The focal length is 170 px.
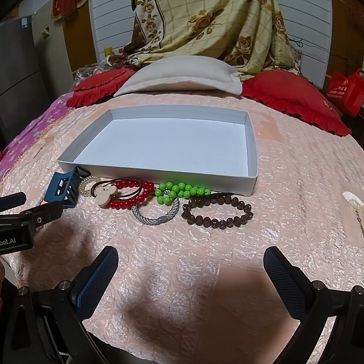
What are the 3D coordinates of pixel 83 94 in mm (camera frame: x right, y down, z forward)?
(-391, -357, 545)

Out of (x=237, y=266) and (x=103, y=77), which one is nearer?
(x=237, y=266)

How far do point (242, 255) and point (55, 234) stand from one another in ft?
0.826

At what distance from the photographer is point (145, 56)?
32.13 inches

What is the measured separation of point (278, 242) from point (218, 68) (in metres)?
0.505

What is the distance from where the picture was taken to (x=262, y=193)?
0.712 feet

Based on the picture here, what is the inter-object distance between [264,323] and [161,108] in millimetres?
429

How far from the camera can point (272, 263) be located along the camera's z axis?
0.289 ft

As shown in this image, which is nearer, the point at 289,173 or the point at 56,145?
the point at 289,173

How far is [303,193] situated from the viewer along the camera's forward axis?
0.212 meters

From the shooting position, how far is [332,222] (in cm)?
17.1

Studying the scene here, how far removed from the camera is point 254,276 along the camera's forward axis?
14.5 centimetres

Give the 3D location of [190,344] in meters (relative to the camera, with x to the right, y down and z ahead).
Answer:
(0.006, 0.145, 0.104)

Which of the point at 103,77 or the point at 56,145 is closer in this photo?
the point at 56,145

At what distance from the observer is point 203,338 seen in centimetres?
10.8

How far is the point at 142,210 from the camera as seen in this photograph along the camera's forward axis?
0.213 m

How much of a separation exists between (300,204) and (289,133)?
0.690 ft
